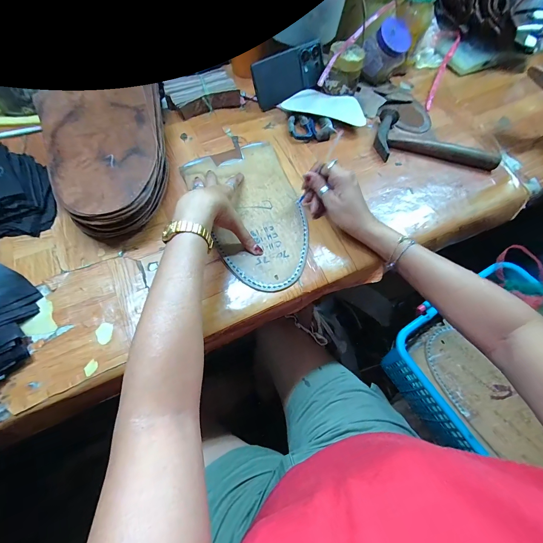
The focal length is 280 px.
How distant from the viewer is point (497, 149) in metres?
0.53

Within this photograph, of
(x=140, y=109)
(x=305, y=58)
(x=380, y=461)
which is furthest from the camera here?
(x=305, y=58)

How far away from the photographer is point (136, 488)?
0.19 metres

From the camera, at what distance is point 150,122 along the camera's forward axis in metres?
0.46

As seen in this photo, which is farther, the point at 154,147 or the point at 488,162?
the point at 488,162

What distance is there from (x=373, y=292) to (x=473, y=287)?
1.530ft

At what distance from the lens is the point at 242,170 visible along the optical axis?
0.50 m

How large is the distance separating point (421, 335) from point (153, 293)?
48.2cm

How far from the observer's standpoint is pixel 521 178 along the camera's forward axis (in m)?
0.51

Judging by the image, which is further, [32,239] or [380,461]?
[32,239]

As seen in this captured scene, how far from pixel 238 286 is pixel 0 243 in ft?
1.17

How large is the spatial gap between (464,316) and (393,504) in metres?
0.24

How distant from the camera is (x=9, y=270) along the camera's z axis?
403 mm

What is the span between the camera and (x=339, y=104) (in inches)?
22.22

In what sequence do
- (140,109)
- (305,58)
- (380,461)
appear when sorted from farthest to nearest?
(305,58), (140,109), (380,461)

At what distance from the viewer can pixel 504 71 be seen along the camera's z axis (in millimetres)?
661

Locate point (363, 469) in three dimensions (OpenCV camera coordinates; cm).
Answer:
(8.2, 17.7, 25.4)

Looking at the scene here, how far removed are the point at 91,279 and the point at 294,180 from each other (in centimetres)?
35.3

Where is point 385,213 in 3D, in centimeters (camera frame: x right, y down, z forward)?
(18.7, -9.5, 46.7)

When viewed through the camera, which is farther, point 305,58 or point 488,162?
point 305,58

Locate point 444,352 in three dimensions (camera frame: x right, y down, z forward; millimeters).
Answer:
(310, 145, 511)

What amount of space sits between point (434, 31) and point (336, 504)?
0.88 meters

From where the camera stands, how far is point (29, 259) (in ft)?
1.36
